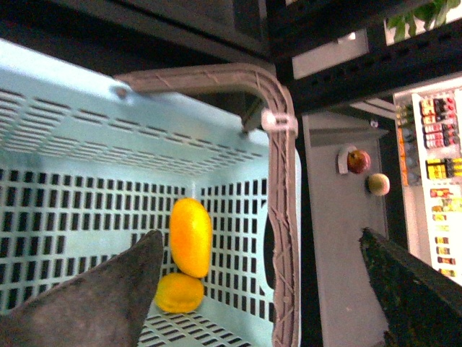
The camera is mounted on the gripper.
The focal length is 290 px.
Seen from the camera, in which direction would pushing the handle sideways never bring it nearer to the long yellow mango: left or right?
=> right
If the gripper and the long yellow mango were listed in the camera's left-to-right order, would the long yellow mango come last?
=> no
